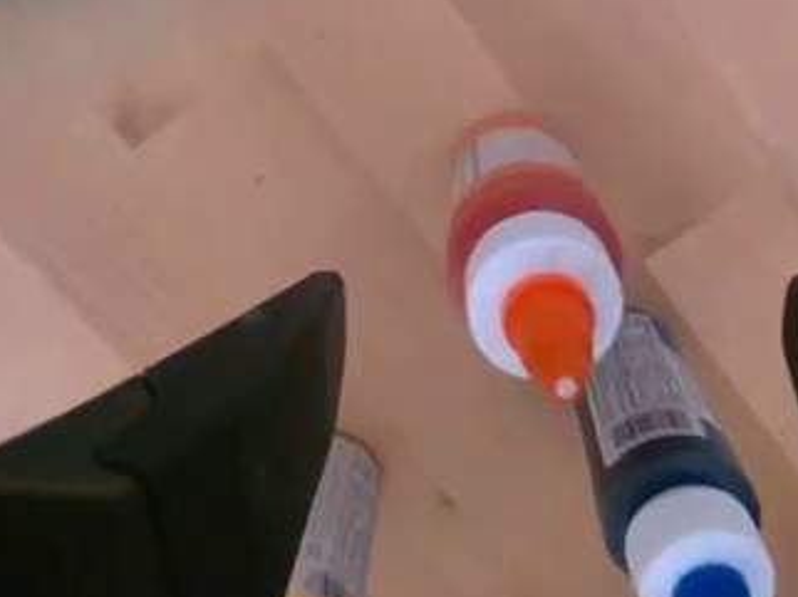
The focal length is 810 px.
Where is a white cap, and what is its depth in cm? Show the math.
Pixel: (692, 531)
Edge pixels: (631, 568), (765, 546)
Size in the image = √((765 − 631)² + (568 − 546)²) = 136 px
Physical size ≈ 2.6 cm
Depth = focal length × physical size / size in the image = 810 × 2.6 / 136 = 15.5 cm
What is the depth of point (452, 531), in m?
0.261
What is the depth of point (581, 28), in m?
0.221
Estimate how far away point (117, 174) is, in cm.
22.4
